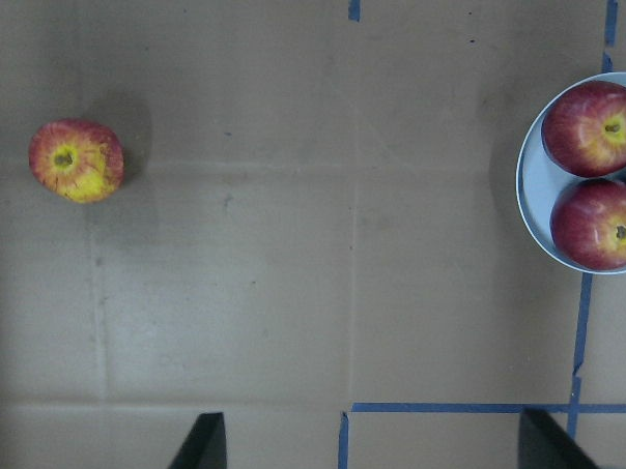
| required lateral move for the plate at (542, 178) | Right |
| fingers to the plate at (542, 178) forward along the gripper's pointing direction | 30 centimetres |
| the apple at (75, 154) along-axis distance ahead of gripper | 24 centimetres |
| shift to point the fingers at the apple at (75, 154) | 22 centimetres left and 11 centimetres up |
